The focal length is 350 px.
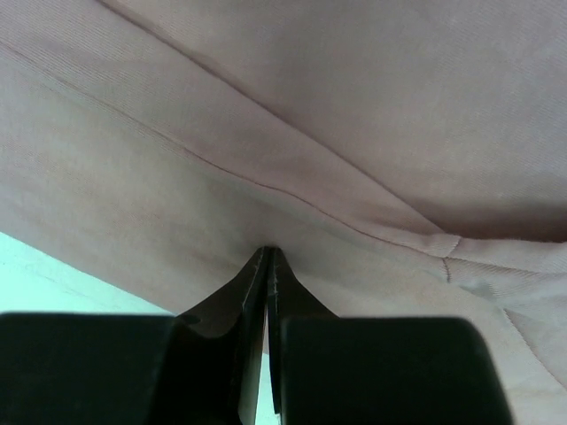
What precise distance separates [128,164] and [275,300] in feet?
0.28

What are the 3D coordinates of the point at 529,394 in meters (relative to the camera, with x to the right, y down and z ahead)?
(0.118, 0.085, 0.164)

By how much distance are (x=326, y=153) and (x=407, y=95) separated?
0.03 meters

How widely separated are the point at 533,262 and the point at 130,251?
0.16m

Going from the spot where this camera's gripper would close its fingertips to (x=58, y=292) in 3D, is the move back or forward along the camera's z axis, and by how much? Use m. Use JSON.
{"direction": "forward", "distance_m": 0.046}

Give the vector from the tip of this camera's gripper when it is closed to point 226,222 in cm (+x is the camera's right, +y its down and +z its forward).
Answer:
(-1.7, -1.5, -0.7)

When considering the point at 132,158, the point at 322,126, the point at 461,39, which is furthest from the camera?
the point at 132,158

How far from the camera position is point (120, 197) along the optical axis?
0.14 m

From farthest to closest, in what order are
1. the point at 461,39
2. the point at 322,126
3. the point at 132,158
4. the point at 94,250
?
1. the point at 94,250
2. the point at 132,158
3. the point at 322,126
4. the point at 461,39

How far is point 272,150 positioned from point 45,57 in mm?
81

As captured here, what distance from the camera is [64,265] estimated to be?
7.13 inches

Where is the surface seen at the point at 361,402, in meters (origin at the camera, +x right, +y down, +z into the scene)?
(0.007, 0.016, 0.030)

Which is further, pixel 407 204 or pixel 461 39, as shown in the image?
pixel 407 204

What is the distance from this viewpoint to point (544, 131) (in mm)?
100

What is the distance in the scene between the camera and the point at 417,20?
91 mm

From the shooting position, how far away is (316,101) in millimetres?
107

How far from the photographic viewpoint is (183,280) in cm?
16.6

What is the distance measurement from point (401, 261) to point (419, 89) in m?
0.06

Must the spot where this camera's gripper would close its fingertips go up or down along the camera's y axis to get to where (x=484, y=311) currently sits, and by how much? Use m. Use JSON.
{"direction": "down", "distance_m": 0.022}

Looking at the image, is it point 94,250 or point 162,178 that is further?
point 94,250

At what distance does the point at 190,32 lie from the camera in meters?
0.10

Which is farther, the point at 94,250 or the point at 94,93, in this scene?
the point at 94,250

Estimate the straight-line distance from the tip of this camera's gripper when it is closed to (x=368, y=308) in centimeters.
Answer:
5.0

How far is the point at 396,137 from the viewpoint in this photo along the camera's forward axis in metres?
0.11

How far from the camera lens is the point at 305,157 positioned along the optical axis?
0.390 feet

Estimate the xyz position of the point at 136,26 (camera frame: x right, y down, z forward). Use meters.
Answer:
(-0.045, -0.059, 0.105)
